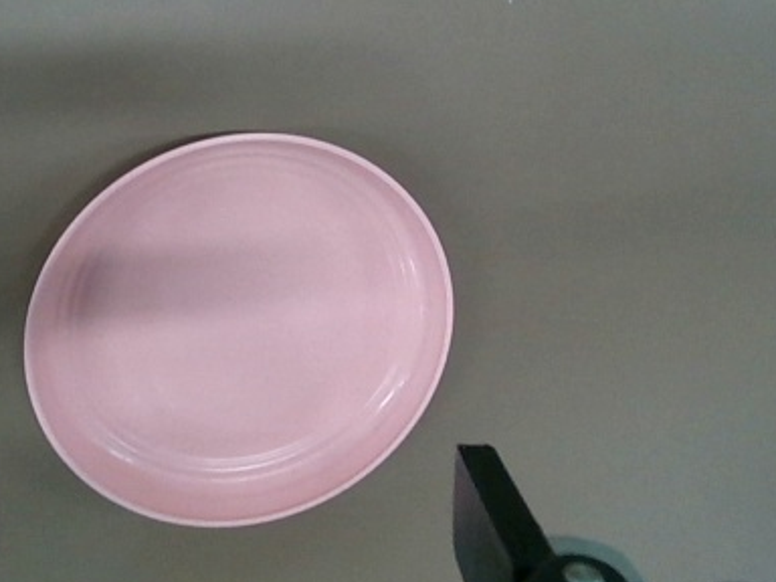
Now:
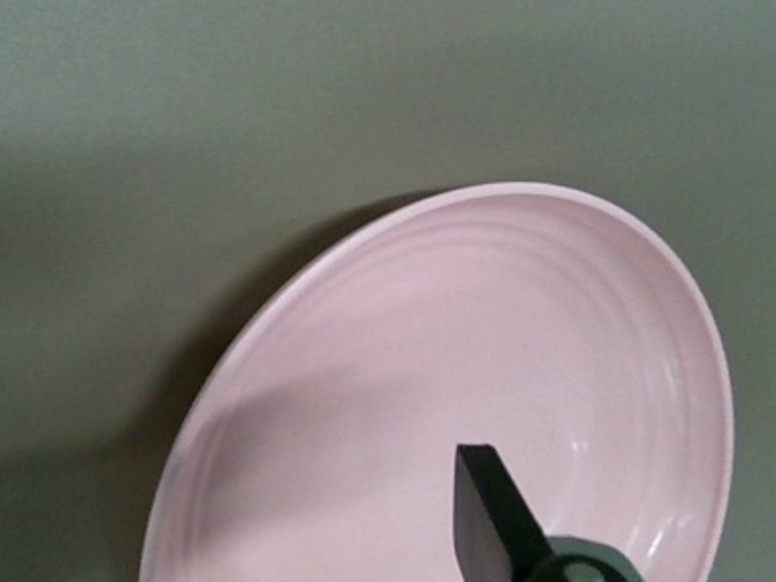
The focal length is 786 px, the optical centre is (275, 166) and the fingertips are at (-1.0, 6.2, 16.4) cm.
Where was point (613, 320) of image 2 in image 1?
[377, 227]
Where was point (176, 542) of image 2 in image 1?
[60, 315]
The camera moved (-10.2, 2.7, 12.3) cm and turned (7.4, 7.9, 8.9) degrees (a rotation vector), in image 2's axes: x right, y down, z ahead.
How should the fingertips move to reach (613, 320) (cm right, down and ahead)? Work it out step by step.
Same point in image 1: (377, 227)
Lens distortion: small
Corrected for the turn = (377, 227) rotated by (-7.4, -7.9, -8.9) degrees = (285, 321)
Parallax in x = 285 - 613 = -328 px
Pixels from centre = 285 - 275 = 10 px
Depth = (focal length * move right - pixels from centre * move ahead) / parallax = (786 * (-10.2) - 10 * 12.3) / (-328) = (-8017.2 - 123) / (-328) = -8140.2 / (-328) = 24.8 cm
Right of the camera = (x - centre x) * depth / focal length = (613 - 275) * 24.8 / 786 = 10.7 cm
Down from the camera = (y - centre y) * depth / focal length = (320 - 166) * 24.8 / 786 = 4.9 cm
From the fingertips = (right, down, depth) - fingertips = (10.7, 4.9, 24.8) - (-1.0, 6.2, 16.4) = (11.7, -1.3, 8.4) cm
Would closing now pinch that exact spot? no
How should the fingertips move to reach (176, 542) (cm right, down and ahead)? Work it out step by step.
Same point in image 1: (60, 315)
Lens distortion: small
Corrected for the turn = (60, 315) rotated by (-7.4, -7.9, -8.9) degrees = (-35, 477)
Parallax in x = -35 - 176 = -211 px
Pixels from centre = -35 - 275 = -310 px
Depth = (focal length * move right - pixels from centre * move ahead) / parallax = (786 * (-10.2) - (-310) * 12.3) / (-211) = (-8017.2 - (-3813)) / (-211) = -4204.2 / (-211) = 19.9 cm
Right of the camera = (x - centre x) * depth / focal length = (176 - 275) * 19.9 / 786 = -2.5 cm
Down from the camera = (y - centre y) * depth / focal length = (542 - 166) * 19.9 / 786 = 9.5 cm
From the fingertips = (right, down, depth) - fingertips = (-2.5, 9.5, 19.9) - (-1.0, 6.2, 16.4) = (-1.5, 3.3, 3.5) cm
Would closing now pinch that exact spot? no
